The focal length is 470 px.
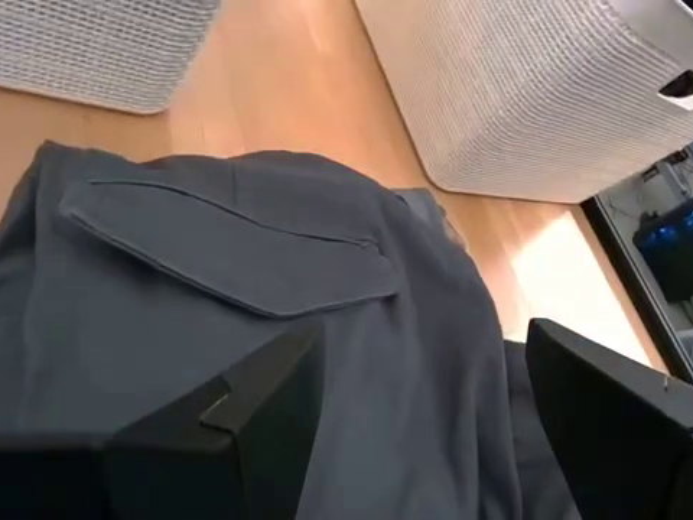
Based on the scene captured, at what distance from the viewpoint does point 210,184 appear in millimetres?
212

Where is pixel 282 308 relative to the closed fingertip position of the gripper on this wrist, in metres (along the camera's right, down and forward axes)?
(-0.047, 0.001, 0.090)

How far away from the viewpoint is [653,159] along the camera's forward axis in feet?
1.569

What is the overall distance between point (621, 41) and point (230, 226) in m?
0.270

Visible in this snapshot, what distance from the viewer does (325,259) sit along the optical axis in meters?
0.223

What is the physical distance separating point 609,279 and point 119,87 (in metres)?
0.515

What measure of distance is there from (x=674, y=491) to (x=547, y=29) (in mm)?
337

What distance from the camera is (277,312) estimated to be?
195 mm

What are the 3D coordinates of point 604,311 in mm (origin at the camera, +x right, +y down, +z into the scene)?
(279, 55, 479)

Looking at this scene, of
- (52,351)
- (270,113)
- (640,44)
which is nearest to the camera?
(52,351)

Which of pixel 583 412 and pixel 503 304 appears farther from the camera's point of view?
pixel 503 304

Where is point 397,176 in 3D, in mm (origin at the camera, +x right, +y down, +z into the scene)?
(47, -74, 416)

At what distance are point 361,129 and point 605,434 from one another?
38.4 centimetres

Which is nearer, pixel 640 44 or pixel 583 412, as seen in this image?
pixel 583 412

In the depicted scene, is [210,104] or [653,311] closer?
[210,104]

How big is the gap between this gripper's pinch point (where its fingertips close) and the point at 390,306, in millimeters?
121

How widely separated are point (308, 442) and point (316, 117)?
352 millimetres

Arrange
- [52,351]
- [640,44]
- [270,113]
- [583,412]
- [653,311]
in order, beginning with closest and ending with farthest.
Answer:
[583,412] < [52,351] < [640,44] < [270,113] < [653,311]

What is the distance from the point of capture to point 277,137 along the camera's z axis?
0.367 meters

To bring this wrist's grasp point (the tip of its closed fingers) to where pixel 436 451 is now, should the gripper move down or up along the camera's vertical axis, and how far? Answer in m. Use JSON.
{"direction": "down", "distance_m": 0.065}

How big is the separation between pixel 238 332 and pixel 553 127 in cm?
31.2

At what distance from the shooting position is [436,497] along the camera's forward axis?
189 mm

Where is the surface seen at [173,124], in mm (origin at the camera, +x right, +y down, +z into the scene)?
(-115, -91, 325)

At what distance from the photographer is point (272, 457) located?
0.221 feet

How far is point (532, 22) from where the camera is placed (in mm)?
327

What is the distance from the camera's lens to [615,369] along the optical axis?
7.2 cm

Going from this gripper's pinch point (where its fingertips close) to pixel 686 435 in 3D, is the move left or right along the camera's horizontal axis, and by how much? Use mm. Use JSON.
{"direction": "right", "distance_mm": 22}
